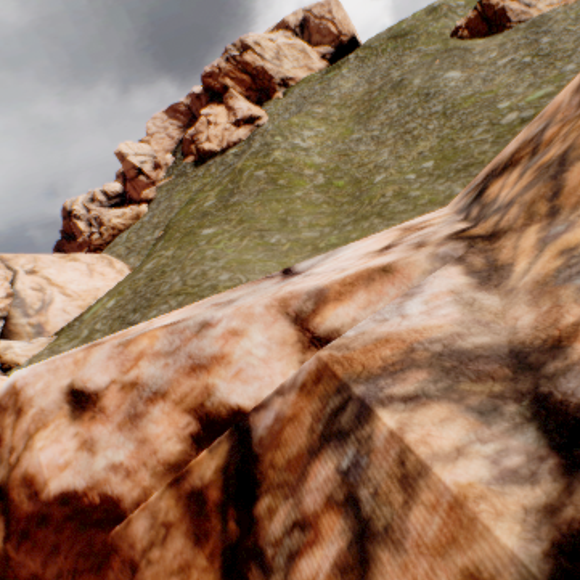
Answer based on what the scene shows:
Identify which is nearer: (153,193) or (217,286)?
(217,286)

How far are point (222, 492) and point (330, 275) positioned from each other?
79.2 inches

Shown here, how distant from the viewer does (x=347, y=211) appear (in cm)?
3119

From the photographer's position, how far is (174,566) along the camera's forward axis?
3.52m

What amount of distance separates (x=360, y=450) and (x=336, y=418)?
0.87 ft

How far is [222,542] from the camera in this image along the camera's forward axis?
330 cm

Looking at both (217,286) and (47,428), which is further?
(217,286)

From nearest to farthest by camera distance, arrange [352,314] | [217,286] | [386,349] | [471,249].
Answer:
1. [386,349]
2. [471,249]
3. [352,314]
4. [217,286]

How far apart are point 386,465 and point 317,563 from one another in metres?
0.66

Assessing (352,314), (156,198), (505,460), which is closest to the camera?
(505,460)

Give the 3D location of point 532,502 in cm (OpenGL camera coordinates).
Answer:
(101, -88, -200)

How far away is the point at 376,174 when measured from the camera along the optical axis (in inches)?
1382

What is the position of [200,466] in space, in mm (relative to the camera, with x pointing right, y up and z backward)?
(-587, -1197, -3585)

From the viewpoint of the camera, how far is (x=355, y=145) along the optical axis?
42.4 metres

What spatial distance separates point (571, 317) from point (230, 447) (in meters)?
2.25

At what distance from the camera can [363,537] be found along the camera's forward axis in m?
2.46

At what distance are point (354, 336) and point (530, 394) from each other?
3.73 ft

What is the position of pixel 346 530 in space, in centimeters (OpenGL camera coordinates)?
(29, -122, -257)

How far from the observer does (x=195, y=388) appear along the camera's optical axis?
14.5 feet

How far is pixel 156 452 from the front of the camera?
432cm

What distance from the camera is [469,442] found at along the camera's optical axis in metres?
2.32

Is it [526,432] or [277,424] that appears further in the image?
[277,424]

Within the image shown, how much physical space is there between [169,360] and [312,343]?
132 cm
